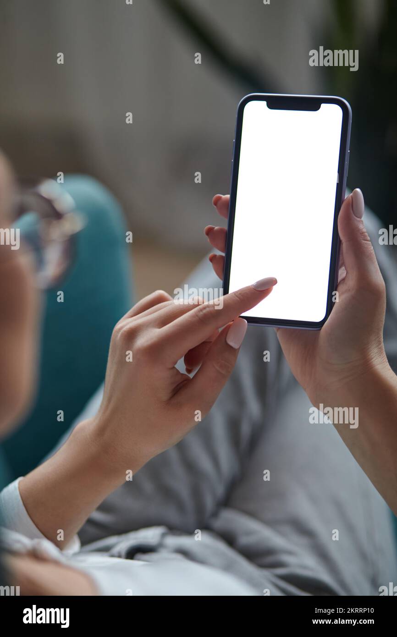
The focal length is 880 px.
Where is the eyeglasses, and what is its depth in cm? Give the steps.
Position in the image: (47, 227)
Edges: (38, 181), (56, 283)
Apparent span = sqrt((56 - 38)**2 + (283 - 181)**2) = 104 px
Real span ~ 6.2 cm
Distance from the camera = focal length * real span / apparent span = 880 * 6.2 / 104 = 52.5 cm
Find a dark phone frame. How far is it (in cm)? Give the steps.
Position in the image: (339, 192)
Edges: (286, 326), (297, 95)
Apparent span = sqrt((297 - 286)**2 + (326 - 95)**2) = 231 px
Real span ~ 14.2 cm
Distance from the camera = focal length * real span / apparent span = 880 * 14.2 / 231 = 54.1 cm
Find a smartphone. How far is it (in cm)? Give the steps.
Position in the image: (288, 204)
Edges: (282, 325), (292, 96)
Apparent span = sqrt((292 - 282)**2 + (325 - 96)**2) = 229 px
Real span ~ 14.2 cm
Distance from the camera = focal length * real span / apparent span = 880 * 14.2 / 229 = 54.6 cm
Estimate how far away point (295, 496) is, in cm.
69.8
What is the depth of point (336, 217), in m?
0.528
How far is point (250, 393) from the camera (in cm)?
74.3
